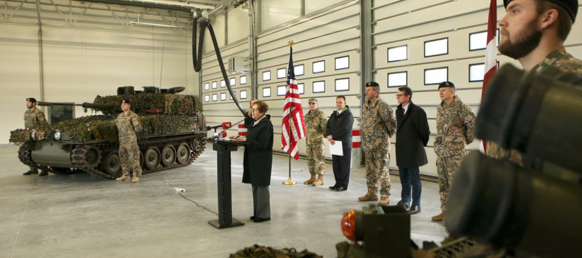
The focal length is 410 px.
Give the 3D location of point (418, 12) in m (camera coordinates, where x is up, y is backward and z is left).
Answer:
(2.41, -8.41, -2.65)

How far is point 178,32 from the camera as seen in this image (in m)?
21.1

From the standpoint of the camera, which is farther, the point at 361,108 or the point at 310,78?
the point at 310,78

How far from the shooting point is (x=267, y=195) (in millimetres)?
5082

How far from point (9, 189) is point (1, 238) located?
3.62 meters

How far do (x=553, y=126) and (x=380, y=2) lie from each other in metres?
9.32

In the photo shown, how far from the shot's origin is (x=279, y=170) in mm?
9734

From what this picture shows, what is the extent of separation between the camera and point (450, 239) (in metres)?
1.47

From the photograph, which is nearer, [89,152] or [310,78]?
[89,152]

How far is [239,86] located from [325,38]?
6.35 m

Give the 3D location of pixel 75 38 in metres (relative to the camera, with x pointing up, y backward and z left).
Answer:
(4.17, -18.75, 9.95)

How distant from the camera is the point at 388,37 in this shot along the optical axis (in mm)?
9148

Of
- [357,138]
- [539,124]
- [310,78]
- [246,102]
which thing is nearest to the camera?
[539,124]

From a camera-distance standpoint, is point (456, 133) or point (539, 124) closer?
point (539, 124)

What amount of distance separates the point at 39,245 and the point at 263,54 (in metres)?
11.2

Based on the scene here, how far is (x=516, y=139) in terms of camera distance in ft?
2.11

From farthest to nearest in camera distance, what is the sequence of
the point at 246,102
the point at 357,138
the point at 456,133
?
the point at 246,102 > the point at 357,138 > the point at 456,133

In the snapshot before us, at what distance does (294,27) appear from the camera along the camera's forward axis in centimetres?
1273

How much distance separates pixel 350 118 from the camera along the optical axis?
286 inches

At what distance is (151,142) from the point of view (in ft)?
31.8

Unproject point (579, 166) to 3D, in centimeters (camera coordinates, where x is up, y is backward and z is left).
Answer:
(-6, -62, -44)

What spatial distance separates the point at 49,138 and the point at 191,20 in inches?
537

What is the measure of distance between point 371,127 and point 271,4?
9.49 meters
